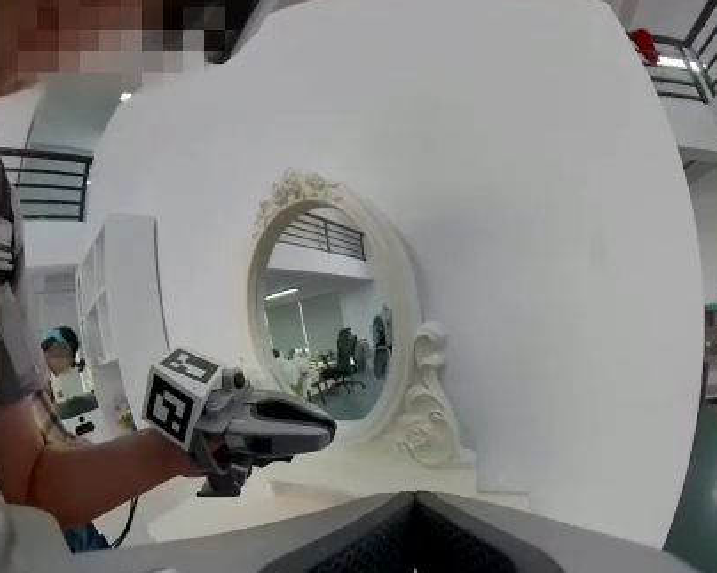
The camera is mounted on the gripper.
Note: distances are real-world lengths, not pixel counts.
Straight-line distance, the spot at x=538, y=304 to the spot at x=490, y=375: 0.192 meters.
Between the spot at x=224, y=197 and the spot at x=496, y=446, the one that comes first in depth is the spot at x=496, y=446.
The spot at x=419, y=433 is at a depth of 0.558 meters.
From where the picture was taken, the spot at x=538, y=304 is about 0.486 meters away.
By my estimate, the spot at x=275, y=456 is 0.254 meters from the camera.
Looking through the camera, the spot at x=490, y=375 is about 0.526 meters away.
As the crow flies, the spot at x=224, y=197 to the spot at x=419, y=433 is 1.043 meters.
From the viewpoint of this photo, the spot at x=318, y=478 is 0.701 meters away.
